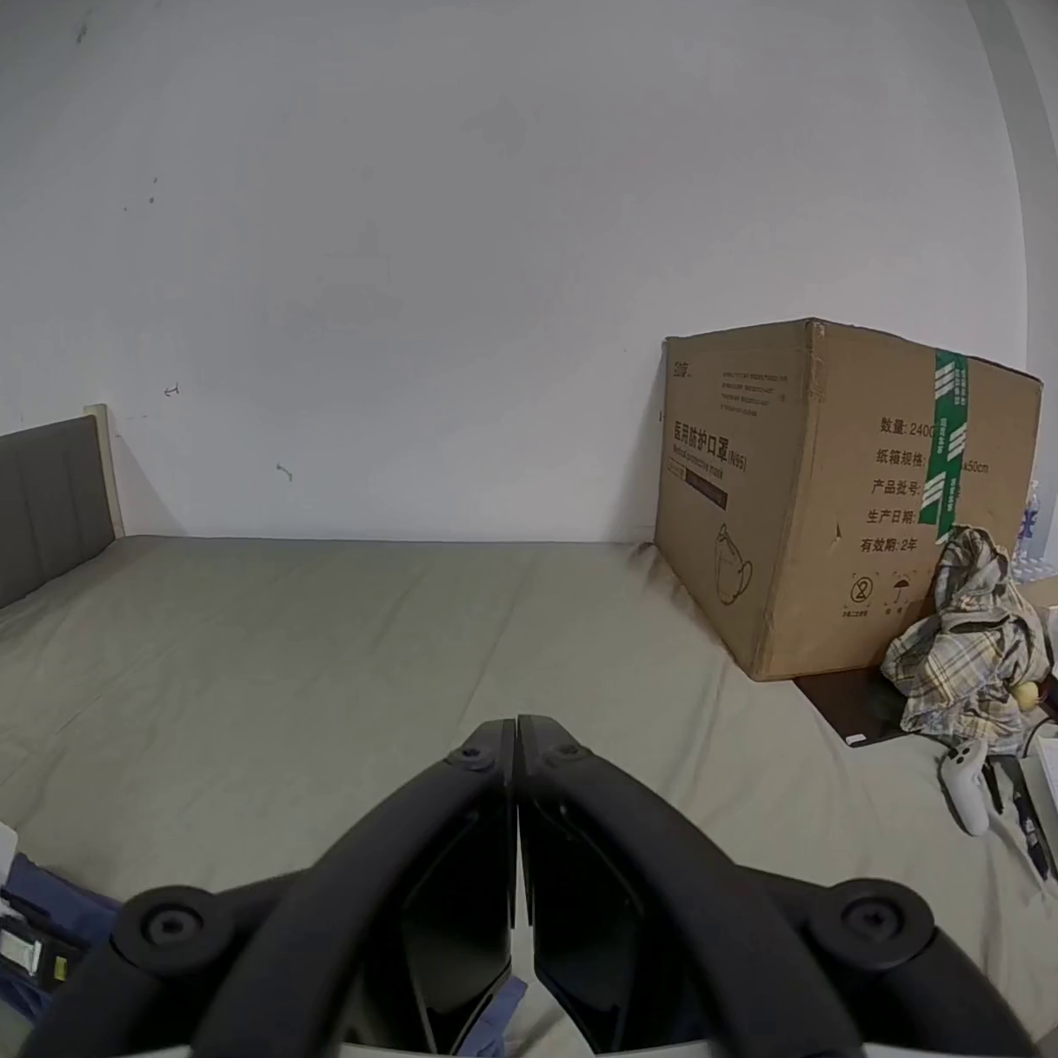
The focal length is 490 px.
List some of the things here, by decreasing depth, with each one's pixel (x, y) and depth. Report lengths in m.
- large cardboard box: [815, 473], 0.550 m
- black laptop: [862, 707], 0.544 m

